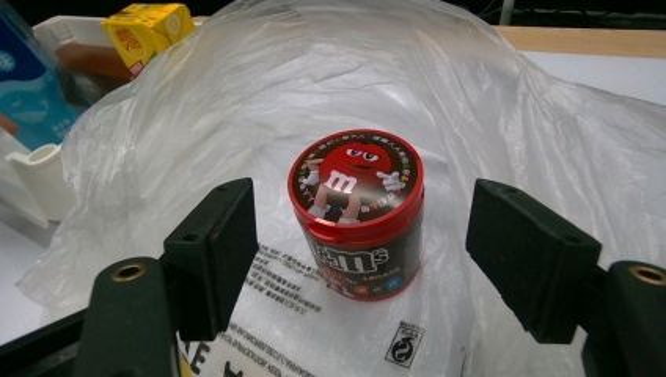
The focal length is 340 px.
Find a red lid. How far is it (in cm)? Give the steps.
Pixel: (357, 172)
Endpoints: (291, 197), (423, 178)
Span in the image = sqrt((423 - 291)^2 + (197 - 178)^2) = 133 px
True span ≈ 6.1 cm
Distance = focal length * true span / span in the image = 340 * 6.1 / 133 = 15.6 cm
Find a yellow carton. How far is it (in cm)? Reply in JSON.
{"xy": [148, 27], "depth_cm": 25.9}
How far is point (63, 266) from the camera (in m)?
0.19
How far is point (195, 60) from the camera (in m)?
0.20
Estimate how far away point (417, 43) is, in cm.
20.0
